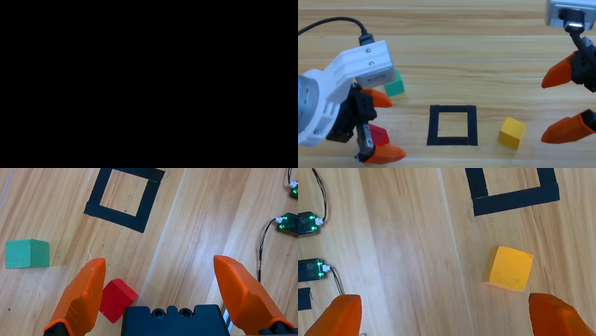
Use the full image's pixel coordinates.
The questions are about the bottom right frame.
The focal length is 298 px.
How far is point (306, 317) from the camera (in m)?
0.339
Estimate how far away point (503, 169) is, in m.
0.343
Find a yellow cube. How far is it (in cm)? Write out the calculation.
Position in the image: (509, 267)
Edge pixels: (503, 288), (514, 248)
Size in pixels = sqrt((514 - 503)^2 + (288 - 248)^2) = 41 px
Physical size ≈ 4.2 cm
Depth = focal length * physical size / size in pixels = 298 * 4.2 / 41 = 30.5 cm
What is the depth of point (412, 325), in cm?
34.4
